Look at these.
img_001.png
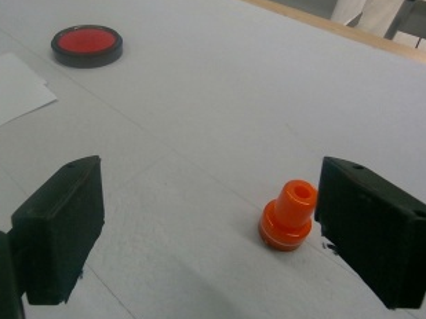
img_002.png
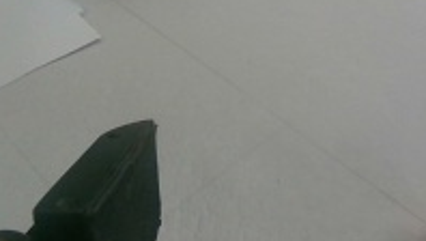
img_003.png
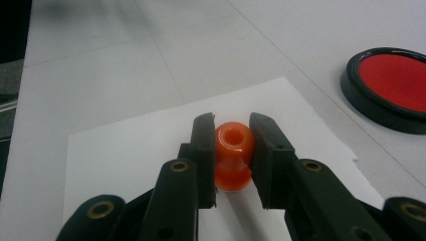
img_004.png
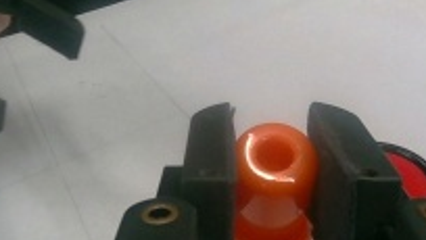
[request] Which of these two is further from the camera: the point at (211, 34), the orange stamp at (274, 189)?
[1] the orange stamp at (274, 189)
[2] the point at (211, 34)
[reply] [2]
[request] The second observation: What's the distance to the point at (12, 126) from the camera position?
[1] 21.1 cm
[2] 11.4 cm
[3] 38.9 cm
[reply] [1]
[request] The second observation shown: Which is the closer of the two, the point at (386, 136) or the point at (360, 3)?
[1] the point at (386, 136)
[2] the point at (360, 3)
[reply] [1]
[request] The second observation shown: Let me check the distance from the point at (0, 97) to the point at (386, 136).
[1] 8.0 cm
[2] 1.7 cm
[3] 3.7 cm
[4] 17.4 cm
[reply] [4]
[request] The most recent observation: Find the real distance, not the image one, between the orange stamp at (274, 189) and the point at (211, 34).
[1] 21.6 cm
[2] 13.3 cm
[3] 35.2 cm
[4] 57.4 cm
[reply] [3]
